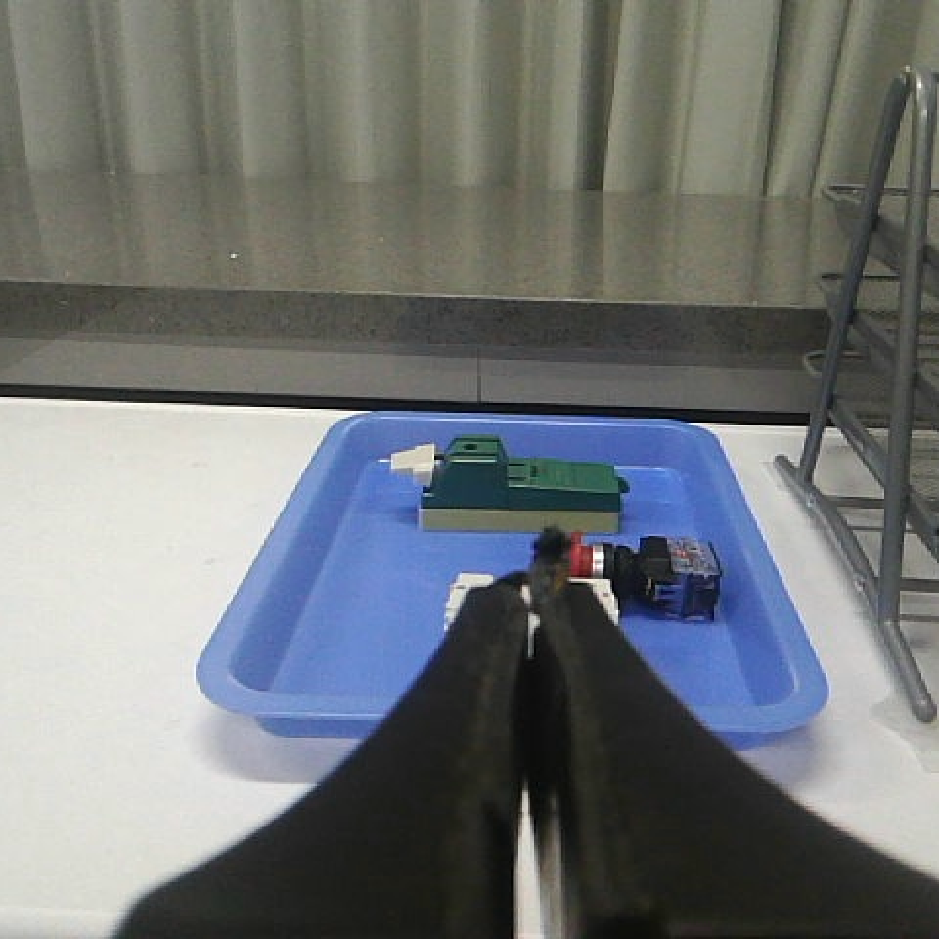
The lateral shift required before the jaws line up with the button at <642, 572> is sixty-three millimetres right.
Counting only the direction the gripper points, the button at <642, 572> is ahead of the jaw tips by three hundred twenty-five millimetres.
